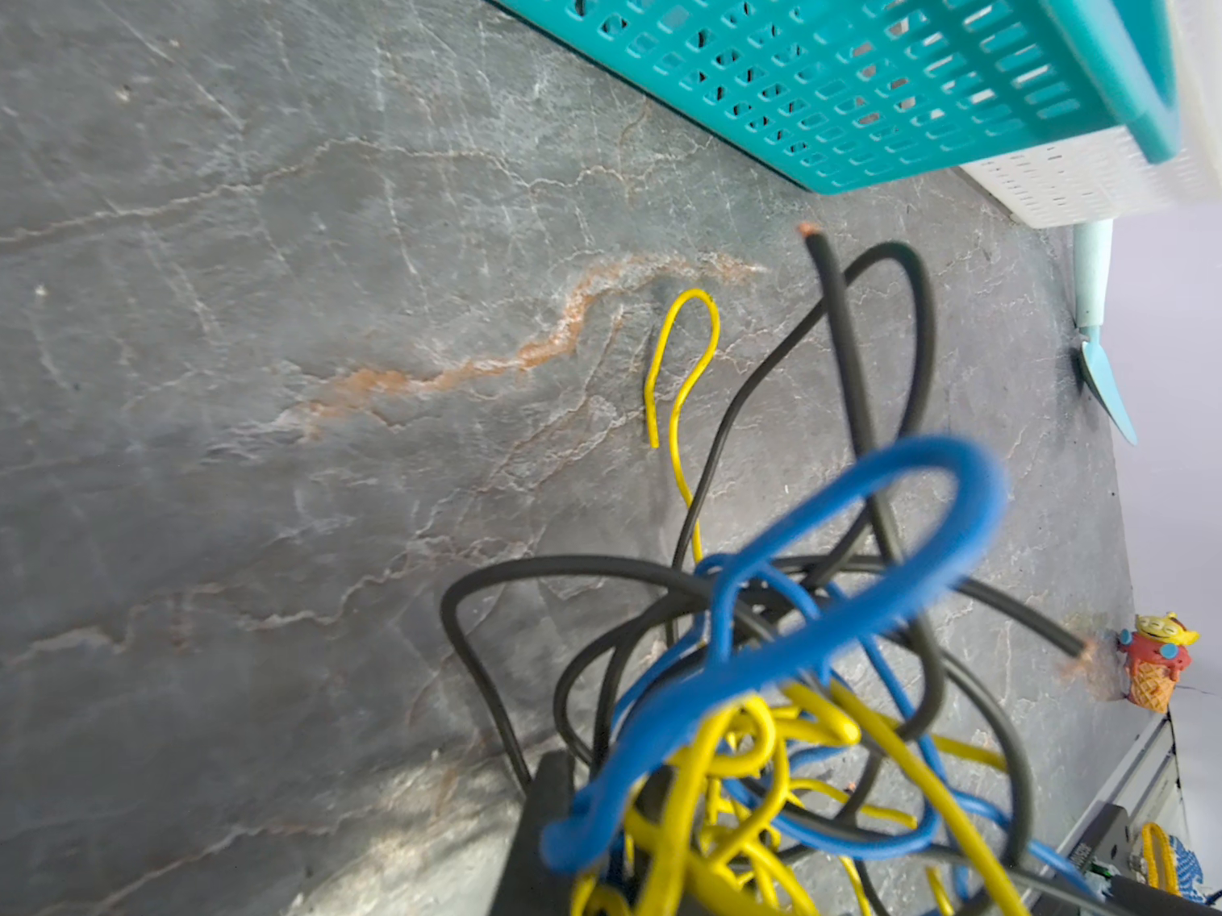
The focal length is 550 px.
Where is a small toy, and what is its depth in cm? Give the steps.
Position in the image: (1155, 647)
Opposite edges: (1129, 700), (1172, 613)
Size in the image = √((1172 − 1129)² + (700 − 613)²) = 97 px
Actual size ≈ 7.3 cm
Depth = focal length × actual size ÷ size in the image = 550 × 7.3 ÷ 97 = 41.4 cm
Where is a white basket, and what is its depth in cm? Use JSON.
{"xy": [1079, 179], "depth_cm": 31.7}
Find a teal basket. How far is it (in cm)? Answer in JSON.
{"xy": [859, 92], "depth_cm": 16.4}
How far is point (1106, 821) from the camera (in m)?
0.378
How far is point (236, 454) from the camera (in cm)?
10.9
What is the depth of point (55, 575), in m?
0.092
